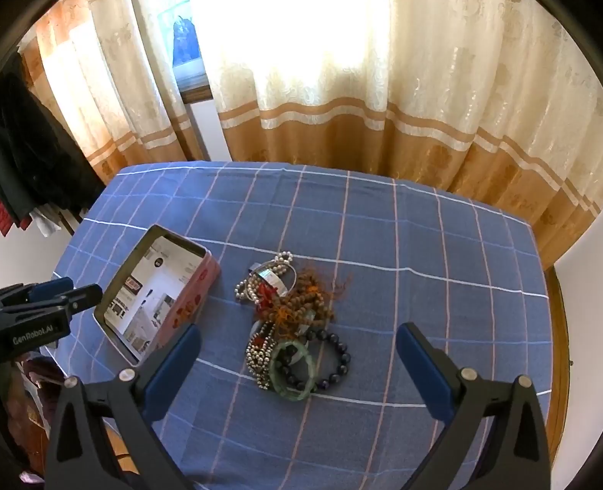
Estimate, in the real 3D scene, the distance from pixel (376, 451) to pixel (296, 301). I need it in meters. 0.212 meters.
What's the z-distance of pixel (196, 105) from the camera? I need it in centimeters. 75.9 centimeters.
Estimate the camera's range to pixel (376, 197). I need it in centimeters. 40.4 centimeters.
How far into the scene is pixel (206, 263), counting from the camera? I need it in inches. 12.0 inches.
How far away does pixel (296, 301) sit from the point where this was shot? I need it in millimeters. 268 millimeters.
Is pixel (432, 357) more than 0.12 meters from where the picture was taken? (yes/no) No.
